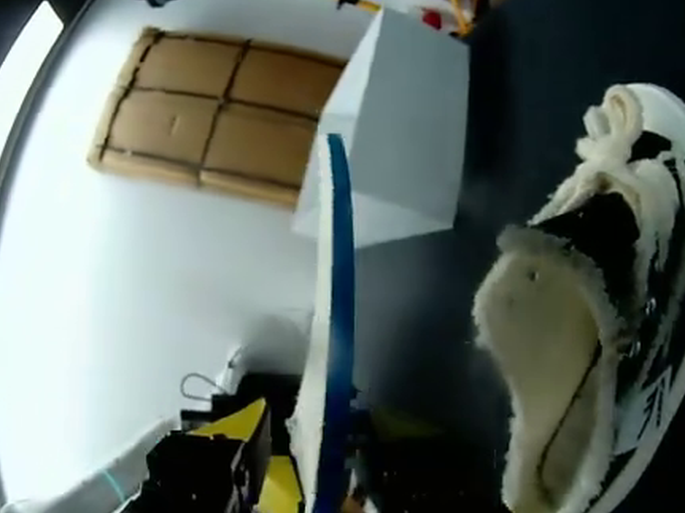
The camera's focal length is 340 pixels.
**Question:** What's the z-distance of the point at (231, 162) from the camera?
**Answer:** 137.0 cm

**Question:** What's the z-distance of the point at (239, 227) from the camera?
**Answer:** 148.1 cm

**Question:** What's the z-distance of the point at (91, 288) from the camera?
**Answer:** 127.3 cm

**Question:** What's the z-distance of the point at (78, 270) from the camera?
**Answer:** 125.8 cm

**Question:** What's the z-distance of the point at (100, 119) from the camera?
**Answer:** 124.0 cm

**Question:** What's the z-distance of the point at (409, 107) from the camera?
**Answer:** 36.8 cm

